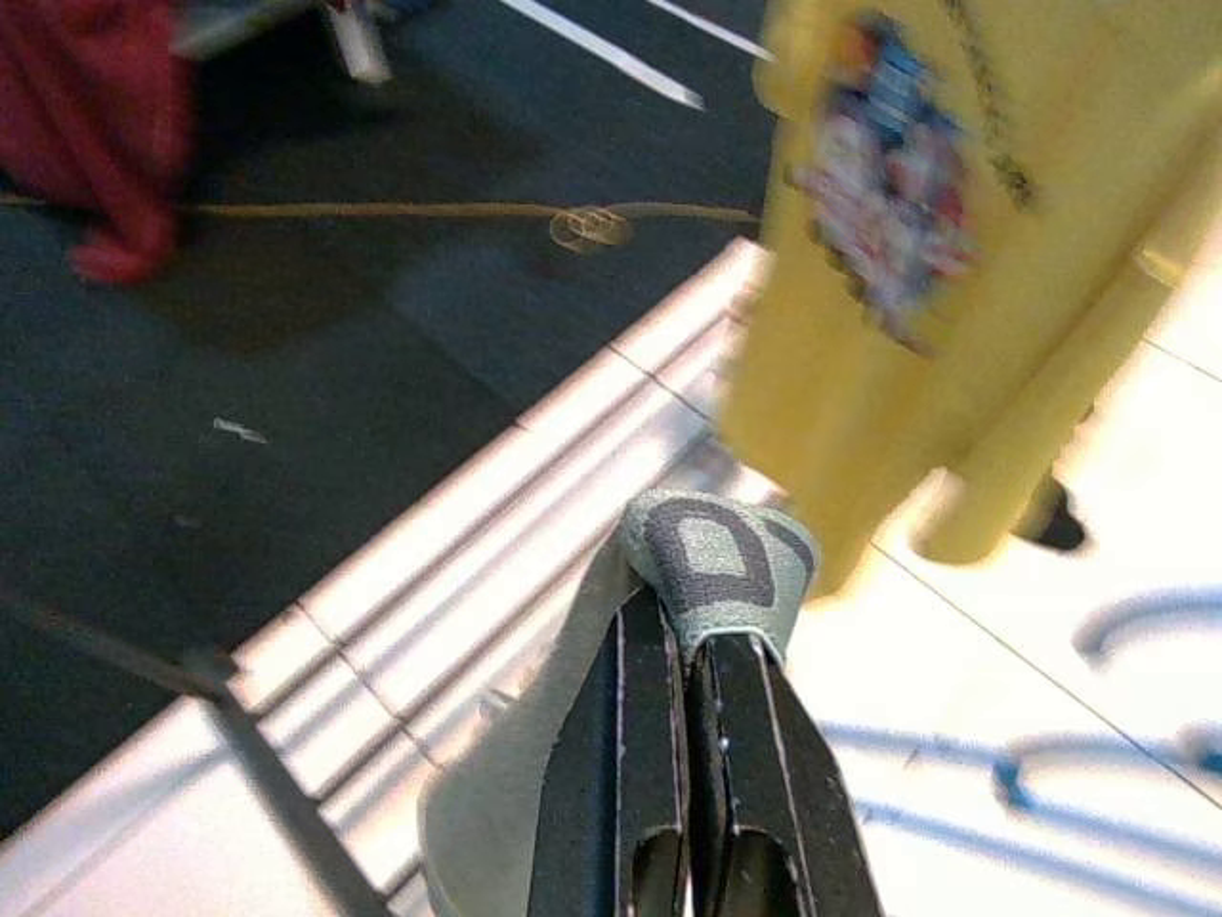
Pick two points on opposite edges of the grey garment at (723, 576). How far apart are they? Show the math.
True size ≈ 2.2 cm
Opposite edges: (644, 576), (812, 576)
Size in pixels = 812 - 644 = 168 px
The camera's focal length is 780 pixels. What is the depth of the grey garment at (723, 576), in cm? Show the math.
Depth = focal length * true size / size in pixels = 780 * 2.2 / 168 = 10.2 cm
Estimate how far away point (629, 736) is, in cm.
7.7
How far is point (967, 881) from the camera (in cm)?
78.8
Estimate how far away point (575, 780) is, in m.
0.076
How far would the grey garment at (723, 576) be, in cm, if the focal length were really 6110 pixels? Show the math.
Depth = focal length * true size / size in pixels = 6110 * 2.2 / 168 = 80.0 cm
